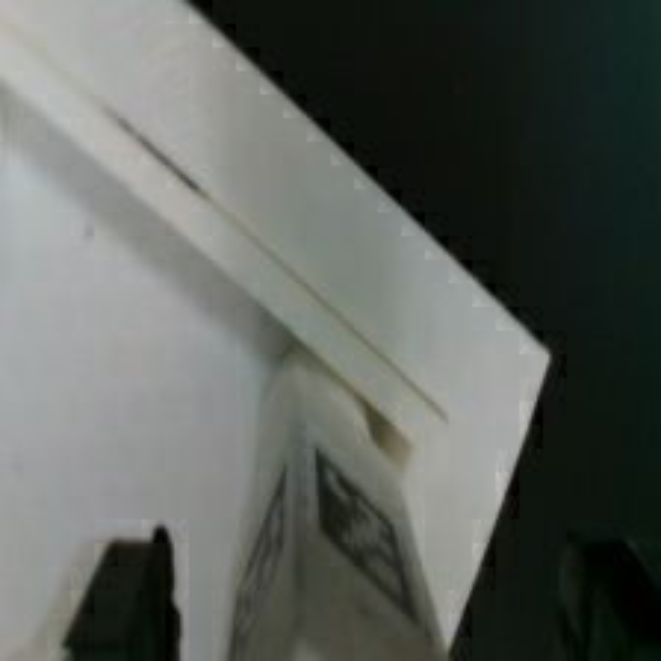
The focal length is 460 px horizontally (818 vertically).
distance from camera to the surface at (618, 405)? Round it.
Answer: Maybe 16 cm.
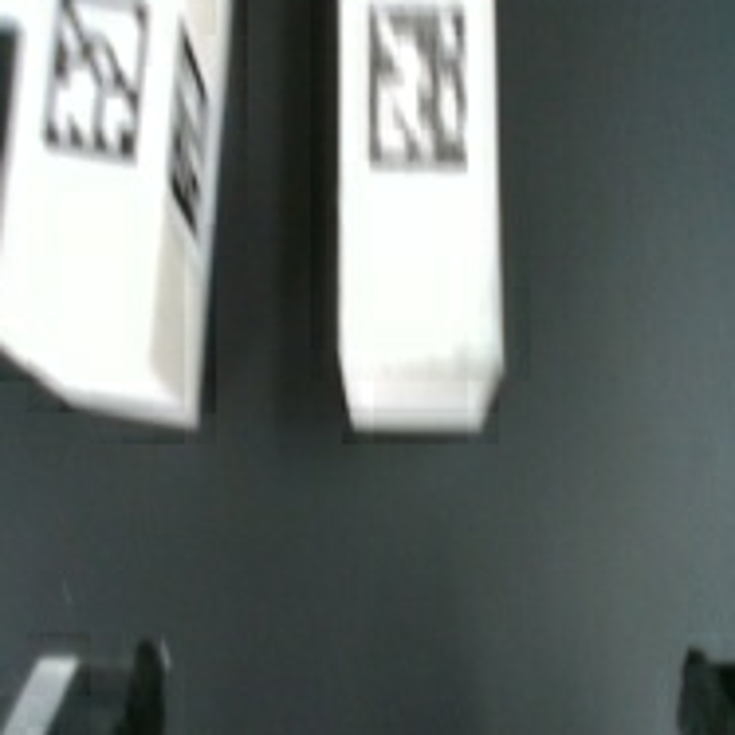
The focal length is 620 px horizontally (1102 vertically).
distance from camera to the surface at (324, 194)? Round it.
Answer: Maybe 15 cm.
